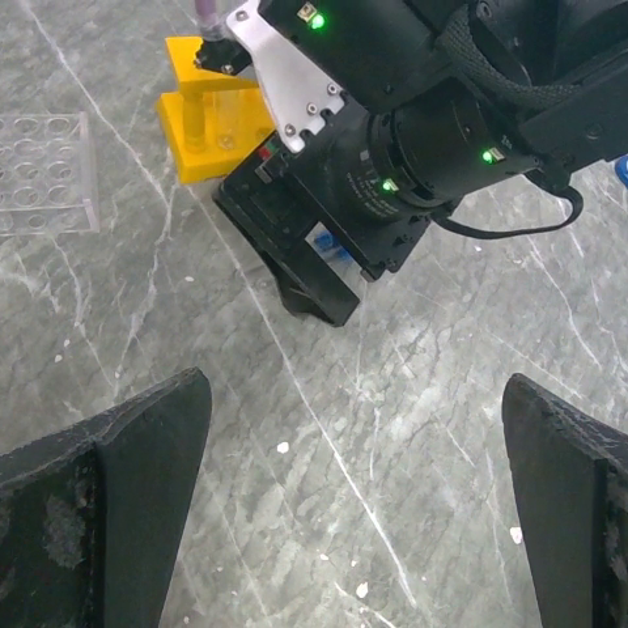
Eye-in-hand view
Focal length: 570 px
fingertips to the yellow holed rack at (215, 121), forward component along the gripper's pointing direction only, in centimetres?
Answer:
27.7 cm more.
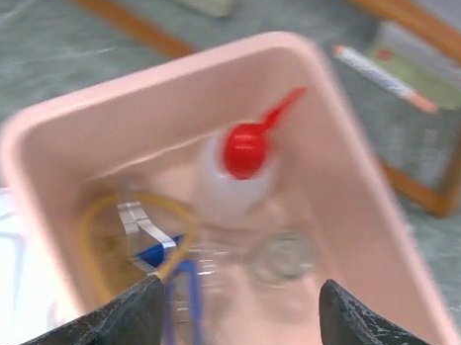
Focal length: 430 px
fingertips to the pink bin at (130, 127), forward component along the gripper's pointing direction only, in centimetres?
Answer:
16.4 cm more.
